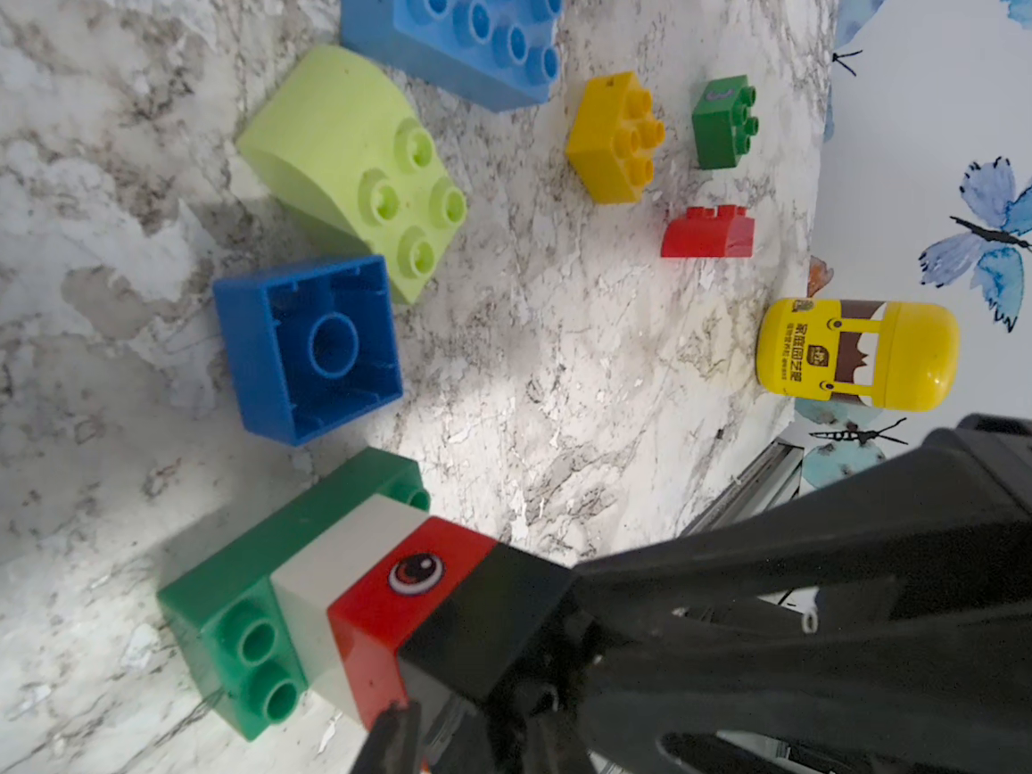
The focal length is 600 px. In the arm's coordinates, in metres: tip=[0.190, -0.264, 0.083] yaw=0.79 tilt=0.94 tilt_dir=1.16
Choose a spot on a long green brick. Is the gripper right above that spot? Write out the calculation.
Long green brick: at (240, 588)
Going straight down, the gripper lands at: (450, 725)
Offset right in the picture ≈ -0.004 m
Offset up in the picture ≈ 0.007 m
Picture right, in the arm's axes = (cos(yaw), sin(yaw)) = (cos(0.79), sin(0.79)) = (0.704, 0.710)
Picture up, in the arm's axes = (-sin(yaw), cos(yaw)) = (-0.710, 0.704)
Move = offset right × picture right + offset up × picture up = -0.004 × (0.704, 0.710) + 0.007 × (-0.710, 0.704) = (-0.008, 0.002) m
Goal = tip + move = (0.190, -0.264) + (-0.008, 0.002) = (0.182, -0.262) m
Distance to move = √((-0.008)² + 0.002²) = 0.008 m
Lined up (within 0.02 m)? 0.008 < 0.02, so yes
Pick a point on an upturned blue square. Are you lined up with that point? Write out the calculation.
Upturned blue square: at (309, 349)
Going straight down, the gripper lands at: (450, 725)
Offset right in the picture ≈ 0.012 m (measured in the arm's xy plane; from this camera angle, the point appears left of the landing spot)
Offset up in the picture ≈ 0.054 m
Picture right, in the arm's axes = (cos(yaw), sin(yaw)) = (cos(0.79), sin(0.79)) = (0.704, 0.710)
Picture up, in the arm's axes = (-sin(yaw), cos(yaw)) = (-0.710, 0.704)
Move = offset right × picture right + offset up × picture up = 0.012 × (0.704, 0.710) + 0.054 × (-0.710, 0.704) = (-0.030, 0.047) m
Goal = tip + move = (0.190, -0.264) + (-0.030, 0.047) = (0.160, -0.217) m
Distance to move = √((-0.030)² + 0.047²) = 0.056 m
Lined up (within 0.02 m)? 0.056 ≥ 0.02, so no
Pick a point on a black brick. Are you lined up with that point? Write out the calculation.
Black brick: at (489, 598)
Going straight down, the gripper lands at: (450, 725)
Offset right in the picture ≈ 0.018 m
Offset up in the picture ≈ 0.012 m
Picture right, in the arm's axes = (cos(yaw), sin(yaw)) = (cos(0.79), sin(0.79)) = (0.704, 0.710)
Picture up, in the arm's axes = (-sin(yaw), cos(yaw)) = (-0.710, 0.704)
Move = offset right × picture right + offset up × picture up = 0.018 × (0.704, 0.710) + 0.012 × (-0.710, 0.704) = (0.004, 0.021) m
Goal = tip + move = (0.190, -0.264) + (0.004, 0.021) = (0.194, -0.243) m
Distance to move = √(0.004² + 0.021²) = 0.021 m
Lined up (within 0.02 m)? 0.021 ≥ 0.02, so no
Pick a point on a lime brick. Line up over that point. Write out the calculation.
Lime brick: at (354, 168)
Going straight down, the gripper lands at: (450, 725)
Offset right in the picture ≈ 0.028 m (measured in the arm's xy plane; from this camera angle, the point appears left of the landing spot)
Offset up in the picture ≈ 0.090 m
Picture right, in the arm's axes = (cos(yaw), sin(yaw)) = (cos(0.79), sin(0.79)) = (0.704, 0.710)
Picture up, in the arm's axes = (-sin(yaw), cos(yaw)) = (-0.710, 0.704)
Move = offset right × picture right + offset up × picture up = 0.028 × (0.704, 0.710) + 0.090 × (-0.710, 0.704) = (-0.044, 0.083) m
Goal = tip + move = (0.190, -0.264) + (-0.044, 0.083) = (0.146, -0.181) m
Distance to move = √((-0.044)² + 0.083²) = 0.094 m
Already lined up (within 0.02 m)? 0.094 ≥ 0.02, so no
